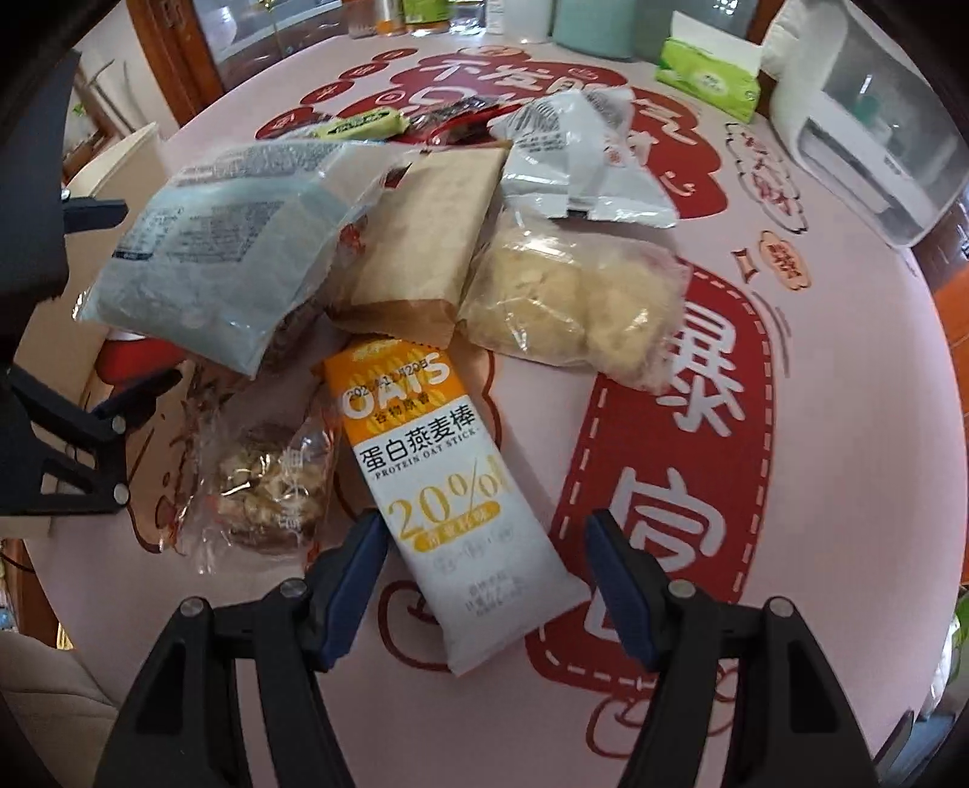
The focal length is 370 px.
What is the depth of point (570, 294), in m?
0.125
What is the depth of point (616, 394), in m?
0.147
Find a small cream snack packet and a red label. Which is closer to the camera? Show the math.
Small cream snack packet: pixel (489, 573), depth ≈ 10.8 cm
Red label: pixel (677, 466), depth ≈ 13.8 cm
Compare the depths: 10.8 < 13.8
Closer to the camera: small cream snack packet
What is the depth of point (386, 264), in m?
0.139
